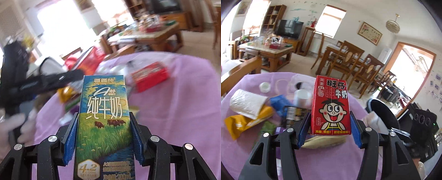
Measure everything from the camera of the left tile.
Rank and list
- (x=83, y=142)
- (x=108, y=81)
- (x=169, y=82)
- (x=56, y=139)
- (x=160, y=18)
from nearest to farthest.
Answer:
(x=56, y=139) < (x=83, y=142) < (x=108, y=81) < (x=169, y=82) < (x=160, y=18)

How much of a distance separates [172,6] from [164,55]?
3333 mm

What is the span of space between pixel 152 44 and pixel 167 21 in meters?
0.685

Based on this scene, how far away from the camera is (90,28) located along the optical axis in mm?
3350

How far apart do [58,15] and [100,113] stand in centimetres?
376.5

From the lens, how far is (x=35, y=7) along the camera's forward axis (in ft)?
7.829

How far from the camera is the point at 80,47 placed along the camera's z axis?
2.895 m

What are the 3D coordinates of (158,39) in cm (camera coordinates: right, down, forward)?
(71.6, -72.3, 154.1)

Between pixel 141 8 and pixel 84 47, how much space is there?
2.393 m

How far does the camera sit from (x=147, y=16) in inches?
79.99

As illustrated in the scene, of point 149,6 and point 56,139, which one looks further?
point 149,6

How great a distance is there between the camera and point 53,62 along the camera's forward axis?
0.979 m

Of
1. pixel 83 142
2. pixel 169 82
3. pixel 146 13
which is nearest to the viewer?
pixel 83 142

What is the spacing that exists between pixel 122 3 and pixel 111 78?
464.1cm

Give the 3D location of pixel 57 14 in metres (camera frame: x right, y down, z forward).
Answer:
(-1.525, -2.225, 2.749)

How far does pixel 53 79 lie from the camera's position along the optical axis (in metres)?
0.158

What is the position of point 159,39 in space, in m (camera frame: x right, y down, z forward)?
(0.723, -0.724, 1.542)

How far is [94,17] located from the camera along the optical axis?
3288 mm

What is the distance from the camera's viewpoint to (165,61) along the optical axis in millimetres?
373

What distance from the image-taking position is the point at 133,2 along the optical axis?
3.334m

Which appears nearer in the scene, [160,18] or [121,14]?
[160,18]

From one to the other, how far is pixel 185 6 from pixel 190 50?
1436mm
